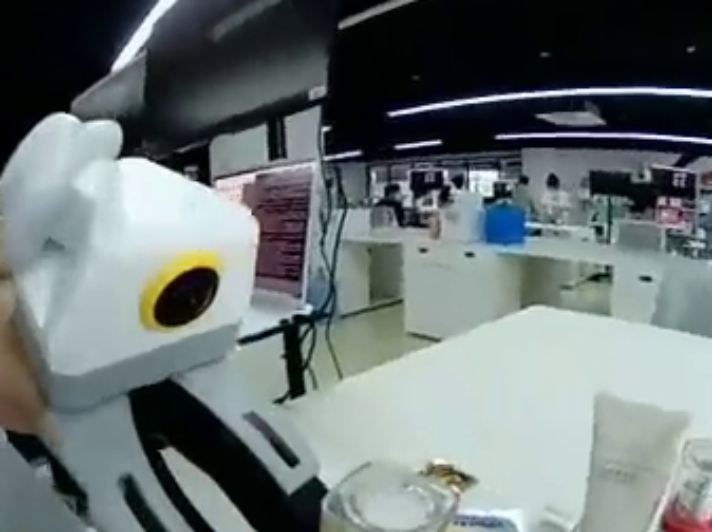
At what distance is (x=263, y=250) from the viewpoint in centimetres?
76.0

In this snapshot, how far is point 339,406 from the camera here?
2.100 feet

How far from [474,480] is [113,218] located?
44.9cm

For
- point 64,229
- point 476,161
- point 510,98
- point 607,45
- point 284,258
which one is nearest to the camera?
point 64,229

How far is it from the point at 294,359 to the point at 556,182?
5.059 metres

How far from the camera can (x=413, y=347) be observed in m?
3.083

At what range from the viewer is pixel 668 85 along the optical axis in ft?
11.034

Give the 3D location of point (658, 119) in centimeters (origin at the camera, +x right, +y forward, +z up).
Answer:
(369.5, 446.1, 206.0)

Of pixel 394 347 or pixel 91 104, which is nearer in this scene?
pixel 91 104

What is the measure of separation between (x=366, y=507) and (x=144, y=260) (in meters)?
0.081

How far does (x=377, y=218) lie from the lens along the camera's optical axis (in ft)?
14.305

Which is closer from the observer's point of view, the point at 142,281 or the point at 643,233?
the point at 142,281

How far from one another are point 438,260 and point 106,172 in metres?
2.993

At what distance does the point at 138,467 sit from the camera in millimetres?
114

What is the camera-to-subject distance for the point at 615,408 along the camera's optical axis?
20.8 centimetres

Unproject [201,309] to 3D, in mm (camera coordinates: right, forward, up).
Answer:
(-46, 127, -12)

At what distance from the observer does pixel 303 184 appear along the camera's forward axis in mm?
695

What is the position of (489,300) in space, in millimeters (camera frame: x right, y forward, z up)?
(858, 2784, -211)

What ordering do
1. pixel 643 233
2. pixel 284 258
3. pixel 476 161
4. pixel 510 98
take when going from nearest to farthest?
pixel 284 258 → pixel 643 233 → pixel 510 98 → pixel 476 161

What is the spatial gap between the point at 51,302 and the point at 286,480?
0.318 ft

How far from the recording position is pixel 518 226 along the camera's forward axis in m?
2.957

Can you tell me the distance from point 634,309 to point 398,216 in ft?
9.237

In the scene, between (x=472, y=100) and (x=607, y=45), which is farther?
(x=472, y=100)
